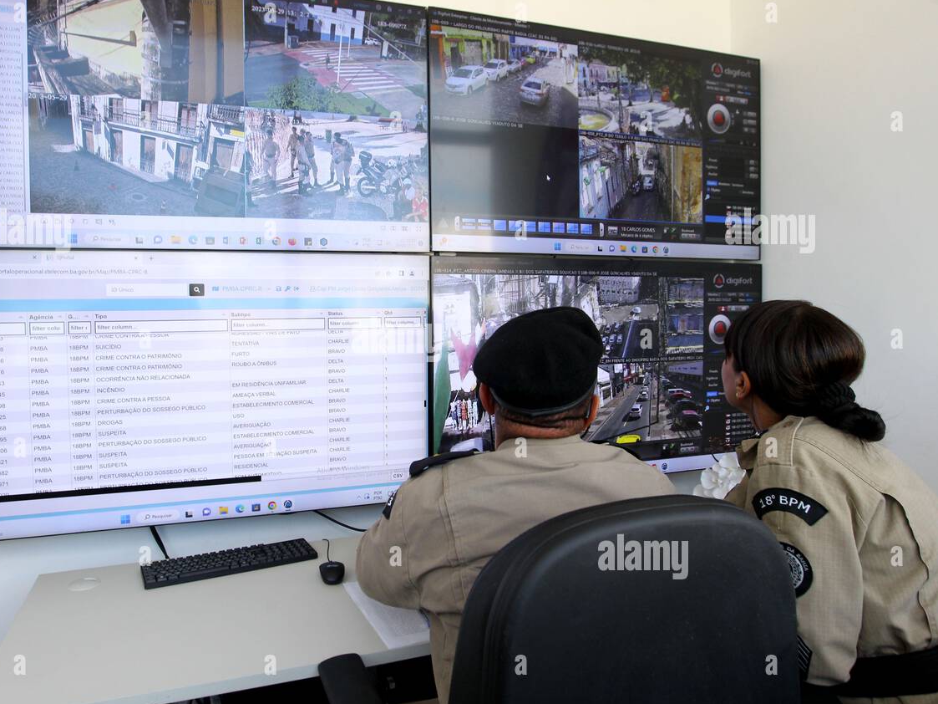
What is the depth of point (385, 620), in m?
1.325
